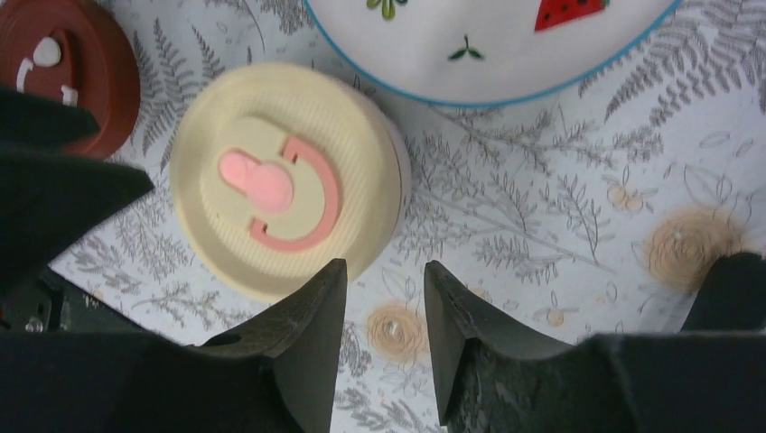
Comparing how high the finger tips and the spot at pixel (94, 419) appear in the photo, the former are higher.
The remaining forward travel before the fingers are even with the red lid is 0.16 m.
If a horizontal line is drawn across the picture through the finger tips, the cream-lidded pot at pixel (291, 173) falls above it.
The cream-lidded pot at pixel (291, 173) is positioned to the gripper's left.
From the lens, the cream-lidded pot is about 0.18 m away.
